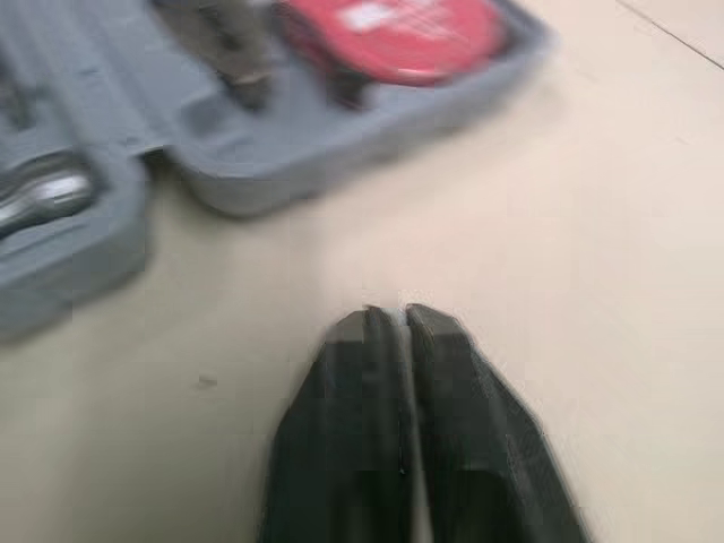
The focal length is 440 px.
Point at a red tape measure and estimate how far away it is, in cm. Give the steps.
Location: (396, 28)
Edge pixels: (301, 52), (496, 52)
Size in the image = 496 - 301 = 195 px
True size: about 6.0 cm
Distance from the camera = focal length * true size / size in the image = 440 * 6.0 / 195 = 13.5 cm
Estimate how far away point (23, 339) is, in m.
0.096
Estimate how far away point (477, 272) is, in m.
0.119
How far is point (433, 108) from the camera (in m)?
0.123
